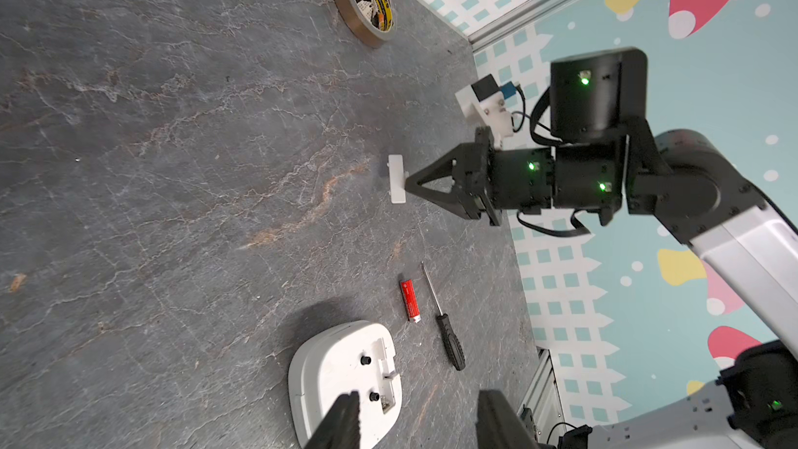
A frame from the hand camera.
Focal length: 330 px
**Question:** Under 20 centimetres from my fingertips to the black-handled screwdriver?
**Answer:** no

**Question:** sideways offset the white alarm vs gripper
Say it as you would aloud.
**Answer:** six centimetres left

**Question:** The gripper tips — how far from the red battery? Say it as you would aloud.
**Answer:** twenty-nine centimetres

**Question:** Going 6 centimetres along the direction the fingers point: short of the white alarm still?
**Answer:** yes

